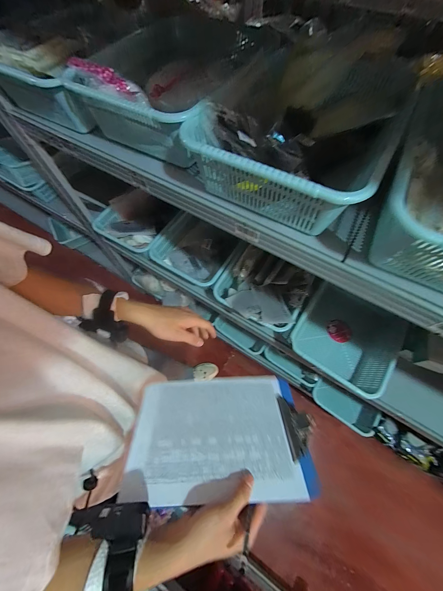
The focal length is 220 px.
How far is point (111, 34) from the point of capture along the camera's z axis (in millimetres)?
512

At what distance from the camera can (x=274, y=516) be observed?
104.1 centimetres

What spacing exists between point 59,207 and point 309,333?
1.32 m

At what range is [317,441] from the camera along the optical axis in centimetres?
115.1

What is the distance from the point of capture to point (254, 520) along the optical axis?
321 millimetres

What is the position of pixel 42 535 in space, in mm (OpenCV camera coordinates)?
(-177, 238, 219)

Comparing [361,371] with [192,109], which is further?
[361,371]

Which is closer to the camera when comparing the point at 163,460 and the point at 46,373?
the point at 46,373

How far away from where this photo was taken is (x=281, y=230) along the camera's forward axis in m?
0.41

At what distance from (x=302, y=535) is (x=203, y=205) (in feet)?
4.65

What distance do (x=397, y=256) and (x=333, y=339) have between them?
0.58m

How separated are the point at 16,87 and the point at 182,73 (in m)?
0.39

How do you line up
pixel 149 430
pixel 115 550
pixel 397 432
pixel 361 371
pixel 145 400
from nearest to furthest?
1. pixel 115 550
2. pixel 149 430
3. pixel 145 400
4. pixel 361 371
5. pixel 397 432

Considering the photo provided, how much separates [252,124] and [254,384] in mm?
536

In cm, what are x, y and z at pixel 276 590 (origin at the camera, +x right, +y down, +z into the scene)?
(21.1, 112.9, 84.6)

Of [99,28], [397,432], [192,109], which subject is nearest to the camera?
[192,109]

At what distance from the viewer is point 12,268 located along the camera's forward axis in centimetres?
30.0

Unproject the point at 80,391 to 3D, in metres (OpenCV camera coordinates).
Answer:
(-0.206, 0.141, 0.323)

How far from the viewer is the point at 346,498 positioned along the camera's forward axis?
1.04m

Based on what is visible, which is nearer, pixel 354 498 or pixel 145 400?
pixel 145 400

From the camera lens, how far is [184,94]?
48.4 cm

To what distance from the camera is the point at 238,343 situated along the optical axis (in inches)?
49.10

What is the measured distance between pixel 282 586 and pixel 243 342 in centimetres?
97.8
